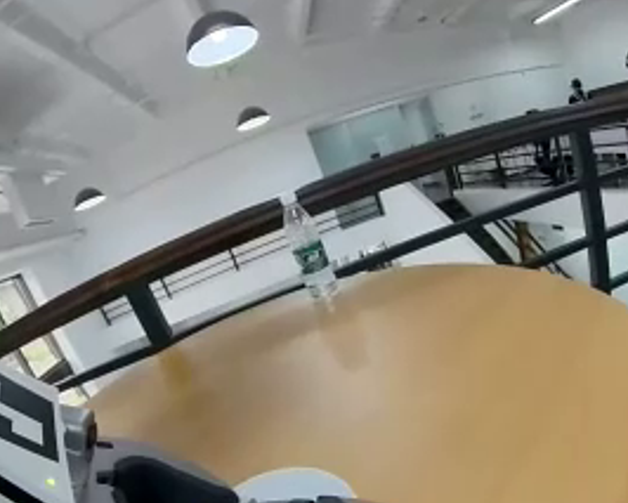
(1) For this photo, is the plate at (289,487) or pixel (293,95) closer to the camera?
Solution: plate at (289,487)
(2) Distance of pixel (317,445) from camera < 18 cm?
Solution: no
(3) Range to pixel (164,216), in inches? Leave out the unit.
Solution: 236
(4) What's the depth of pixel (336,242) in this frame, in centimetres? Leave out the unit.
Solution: 521
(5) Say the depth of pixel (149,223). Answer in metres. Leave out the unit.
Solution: 5.97
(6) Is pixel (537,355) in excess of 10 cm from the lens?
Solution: yes
